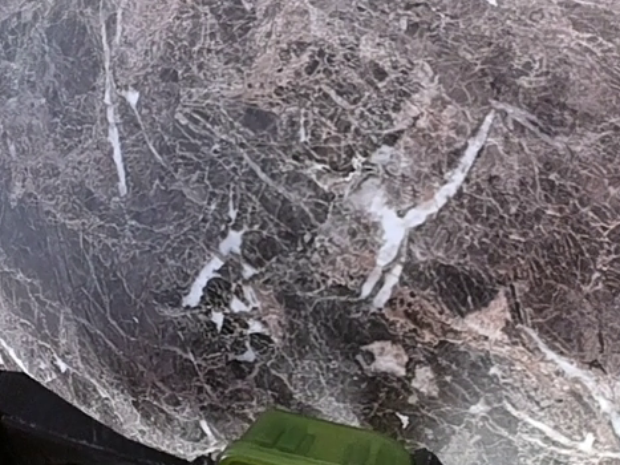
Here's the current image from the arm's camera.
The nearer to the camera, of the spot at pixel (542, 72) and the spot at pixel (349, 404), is the spot at pixel (542, 72).
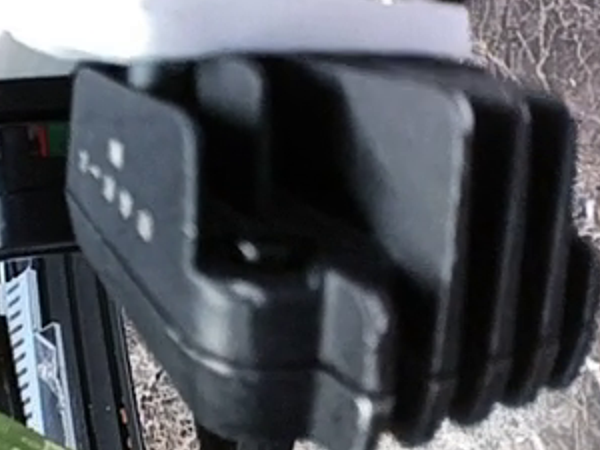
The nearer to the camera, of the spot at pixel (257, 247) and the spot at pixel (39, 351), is the spot at pixel (257, 247).
